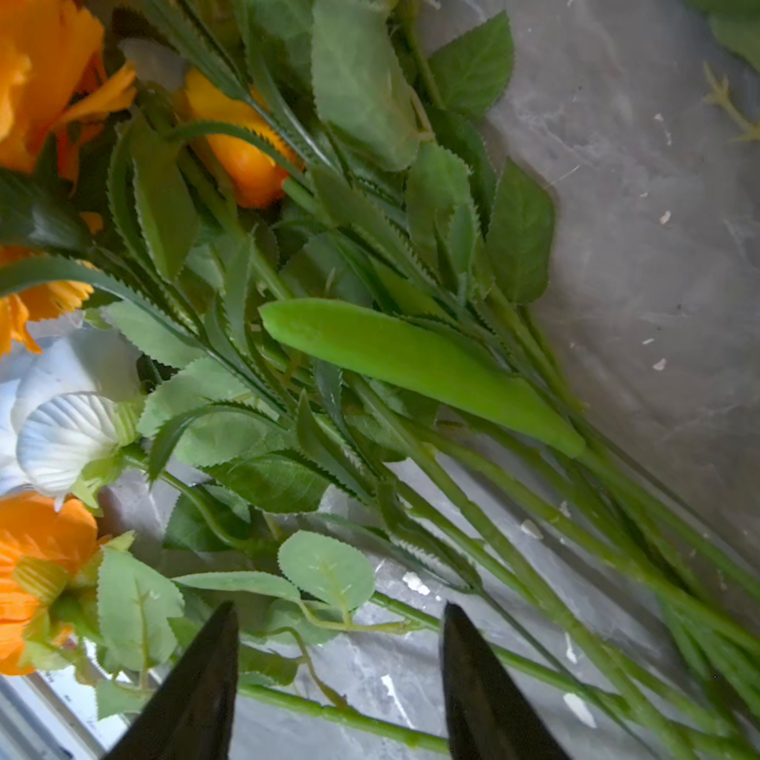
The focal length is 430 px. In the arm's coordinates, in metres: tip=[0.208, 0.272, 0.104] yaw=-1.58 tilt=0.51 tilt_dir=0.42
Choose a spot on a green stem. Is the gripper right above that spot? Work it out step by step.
Green stem: at (335, 714)
Going straight down, the gripper lands at: (383, 503)
Gap right in the picture ≈ -0.021 m
Gap up in the picture ≈ -0.091 m
Picture right, in the arm's axes = (cos(yaw), sin(yaw)) = (cos(-1.58), sin(-1.58)) = (-0.009, -1.000)
Picture up, in the arm's axes = (-sin(yaw), cos(yaw)) = (1.000, -0.009)
Move = gap right × picture right + gap up × picture up = -0.021 × (-0.009, -1.000) + (-0.091) × (1.000, -0.009) = (-0.091, 0.022) m
Goal = tip + move = (0.208, 0.272) + (-0.091, 0.022) = (0.117, 0.294) m
Length of the move = √((-0.091)² + 0.022²) = 0.094 m
Lined up (within 0.02 m)? 0.094 ≥ 0.02, so no
